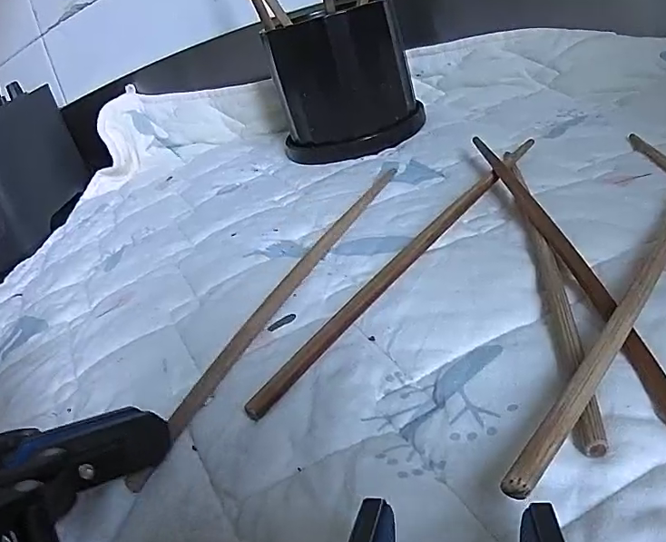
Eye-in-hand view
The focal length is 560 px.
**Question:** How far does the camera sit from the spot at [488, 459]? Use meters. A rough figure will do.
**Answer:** 0.15

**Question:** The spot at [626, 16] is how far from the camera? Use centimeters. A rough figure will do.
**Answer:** 40

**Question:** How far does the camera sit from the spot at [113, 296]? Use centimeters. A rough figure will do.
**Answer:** 34

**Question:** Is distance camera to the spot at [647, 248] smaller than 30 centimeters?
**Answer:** yes

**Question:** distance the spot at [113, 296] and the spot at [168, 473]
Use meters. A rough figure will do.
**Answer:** 0.18

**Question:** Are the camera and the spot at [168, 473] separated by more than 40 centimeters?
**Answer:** no

